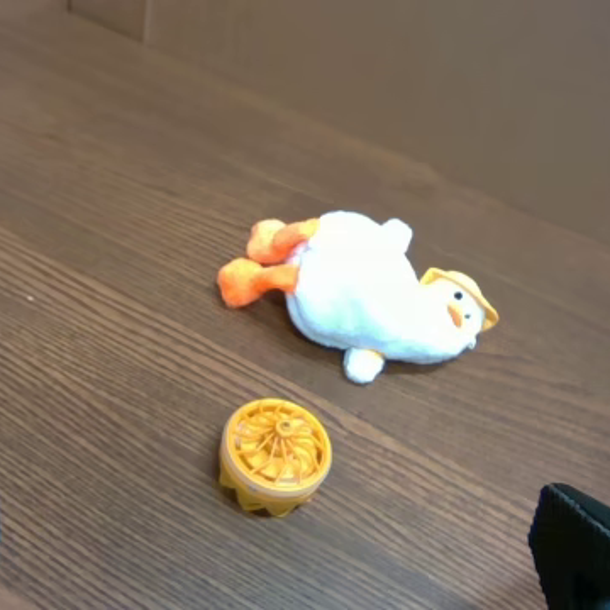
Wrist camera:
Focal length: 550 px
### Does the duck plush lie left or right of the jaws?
Right.

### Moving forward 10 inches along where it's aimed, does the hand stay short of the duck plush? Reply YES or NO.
NO.

